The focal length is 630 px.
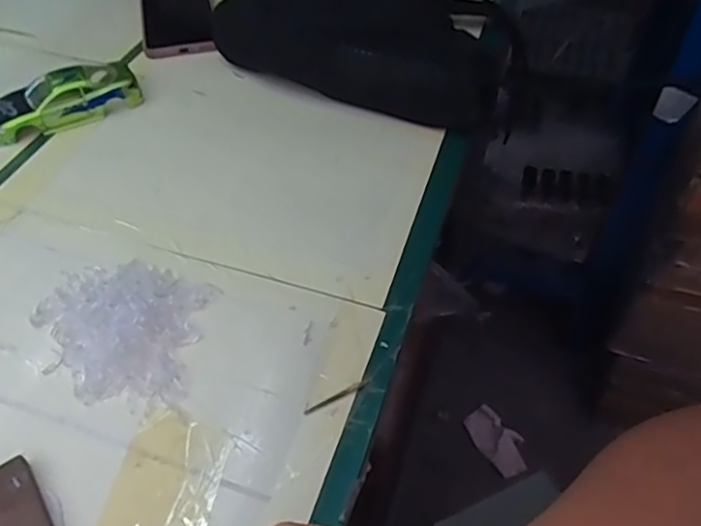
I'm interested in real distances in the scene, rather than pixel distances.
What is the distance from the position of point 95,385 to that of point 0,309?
97 millimetres

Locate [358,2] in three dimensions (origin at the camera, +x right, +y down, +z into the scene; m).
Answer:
(0.007, -0.225, 0.535)

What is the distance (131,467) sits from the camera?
335 mm

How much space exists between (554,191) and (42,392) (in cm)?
95.7

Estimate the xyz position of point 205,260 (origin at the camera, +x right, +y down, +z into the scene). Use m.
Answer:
(-0.100, -0.002, 0.430)

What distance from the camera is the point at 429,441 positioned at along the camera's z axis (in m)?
1.159

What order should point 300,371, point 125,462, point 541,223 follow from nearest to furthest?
point 125,462, point 300,371, point 541,223

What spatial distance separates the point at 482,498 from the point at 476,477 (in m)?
0.037

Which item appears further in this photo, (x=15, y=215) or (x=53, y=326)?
(x=15, y=215)

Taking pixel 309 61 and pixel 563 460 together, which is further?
pixel 563 460

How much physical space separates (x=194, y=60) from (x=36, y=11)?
0.730 ft

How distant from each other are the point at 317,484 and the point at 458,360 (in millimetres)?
928

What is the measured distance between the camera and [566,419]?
119.8 centimetres

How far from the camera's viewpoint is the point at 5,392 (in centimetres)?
36.1

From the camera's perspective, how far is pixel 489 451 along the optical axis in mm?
1165

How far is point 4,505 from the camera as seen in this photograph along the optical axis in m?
0.307

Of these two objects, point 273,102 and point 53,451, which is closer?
point 53,451

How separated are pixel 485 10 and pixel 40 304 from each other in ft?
1.608

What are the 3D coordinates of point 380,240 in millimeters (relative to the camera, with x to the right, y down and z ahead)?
(21, -16, 441)

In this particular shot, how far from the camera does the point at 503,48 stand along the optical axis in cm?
64.1

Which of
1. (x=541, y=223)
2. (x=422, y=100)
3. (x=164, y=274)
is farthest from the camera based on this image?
(x=541, y=223)

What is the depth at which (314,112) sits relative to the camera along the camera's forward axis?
53.6 cm

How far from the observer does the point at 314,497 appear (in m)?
0.326
